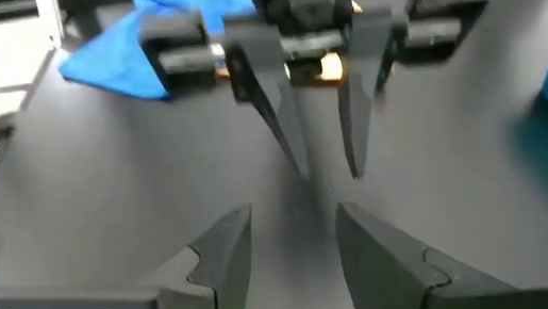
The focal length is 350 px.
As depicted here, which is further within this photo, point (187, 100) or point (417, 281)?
point (187, 100)

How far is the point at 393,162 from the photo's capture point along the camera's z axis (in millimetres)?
297

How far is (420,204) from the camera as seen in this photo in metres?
0.270

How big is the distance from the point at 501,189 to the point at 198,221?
239 mm

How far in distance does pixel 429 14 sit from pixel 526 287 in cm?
18.3

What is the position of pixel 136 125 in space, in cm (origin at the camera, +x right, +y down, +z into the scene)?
(-14.2, -3.0, 34.9)

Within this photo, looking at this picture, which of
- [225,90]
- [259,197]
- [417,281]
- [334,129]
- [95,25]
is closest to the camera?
[417,281]

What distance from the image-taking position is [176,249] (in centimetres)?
25.9

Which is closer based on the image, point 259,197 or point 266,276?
point 266,276

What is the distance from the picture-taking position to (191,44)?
0.645 feet

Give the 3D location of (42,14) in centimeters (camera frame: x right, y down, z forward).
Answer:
(-32.7, -19.7, 46.9)

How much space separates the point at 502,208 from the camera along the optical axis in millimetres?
263

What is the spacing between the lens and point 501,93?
13.29 inches

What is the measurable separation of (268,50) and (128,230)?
0.189 m

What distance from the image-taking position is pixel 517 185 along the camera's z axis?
0.899 ft

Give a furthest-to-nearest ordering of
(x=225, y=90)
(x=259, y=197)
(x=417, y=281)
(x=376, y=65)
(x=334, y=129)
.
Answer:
1. (x=225, y=90)
2. (x=334, y=129)
3. (x=259, y=197)
4. (x=376, y=65)
5. (x=417, y=281)

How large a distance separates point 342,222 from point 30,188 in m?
0.324

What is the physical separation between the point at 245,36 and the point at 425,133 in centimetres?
20.8

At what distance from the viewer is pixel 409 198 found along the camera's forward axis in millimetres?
273

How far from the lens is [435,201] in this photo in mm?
270

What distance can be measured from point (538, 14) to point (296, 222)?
0.389 meters

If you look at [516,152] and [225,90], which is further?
[225,90]

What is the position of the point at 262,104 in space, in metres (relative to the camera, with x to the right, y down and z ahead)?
(-0.007, -0.027, 0.189)
